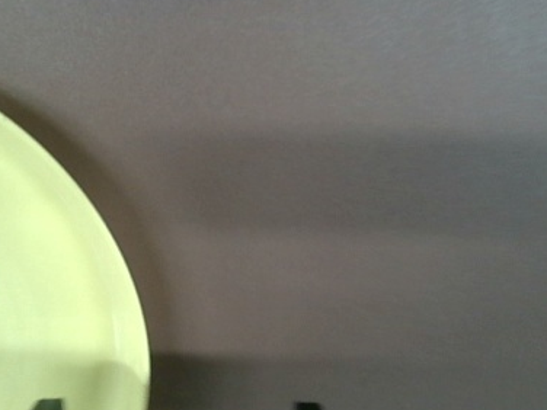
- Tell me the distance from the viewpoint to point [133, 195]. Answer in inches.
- 6.5in
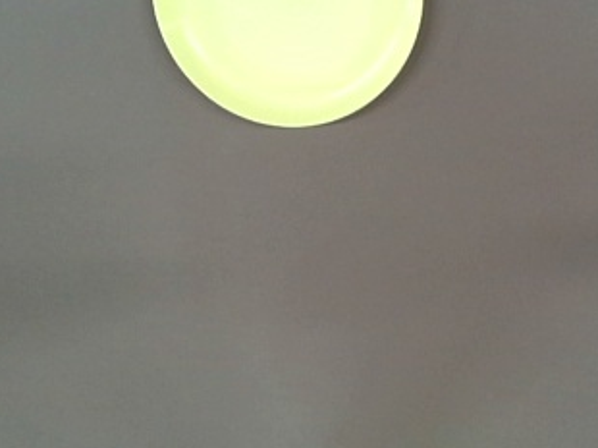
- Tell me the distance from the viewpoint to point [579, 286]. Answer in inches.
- 22.7in
